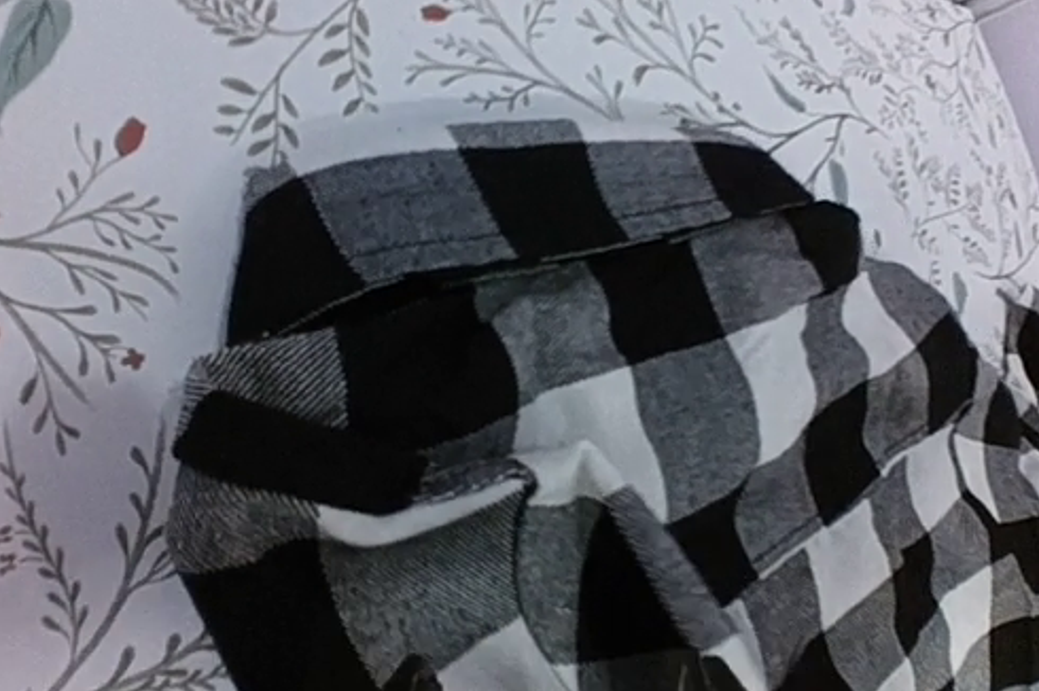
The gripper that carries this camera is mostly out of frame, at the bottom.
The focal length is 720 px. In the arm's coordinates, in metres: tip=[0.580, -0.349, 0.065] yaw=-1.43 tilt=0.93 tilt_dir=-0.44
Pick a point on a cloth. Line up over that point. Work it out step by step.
Cloth: pixel (560, 414)
Going straight down, the gripper lands at: (400, 633)
Error right in the picture ≈ 0.029 m
Error up in the picture ≈ 0.048 m
Picture right, in the arm's axes = (cos(yaw), sin(yaw)) = (cos(-1.43), sin(-1.43)) = (0.140, -0.990)
Picture up, in the arm's axes = (-sin(yaw), cos(yaw)) = (0.990, 0.140)
Move = error right × picture right + error up × picture up = 0.029 × (0.140, -0.990) + 0.048 × (0.990, 0.140) = (0.052, -0.022) m
Goal = tip + move = (0.580, -0.349) + (0.052, -0.022) = (0.632, -0.371) m
Length of the move = √(0.052² + (-0.022)²) = 0.056 m
Lined up already (within 0.02 m)? 0.056 ≥ 0.02, so no
